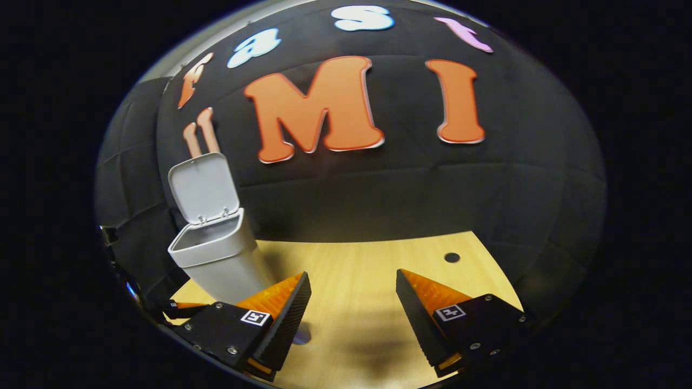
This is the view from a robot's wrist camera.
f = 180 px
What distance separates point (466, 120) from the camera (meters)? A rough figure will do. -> 0.36 m
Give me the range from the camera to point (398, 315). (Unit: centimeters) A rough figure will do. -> 32 cm
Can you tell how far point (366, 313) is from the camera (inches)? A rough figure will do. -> 14 in
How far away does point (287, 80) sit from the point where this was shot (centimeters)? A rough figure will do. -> 37 cm
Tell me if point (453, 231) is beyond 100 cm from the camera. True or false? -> false
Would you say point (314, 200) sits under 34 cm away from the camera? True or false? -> false
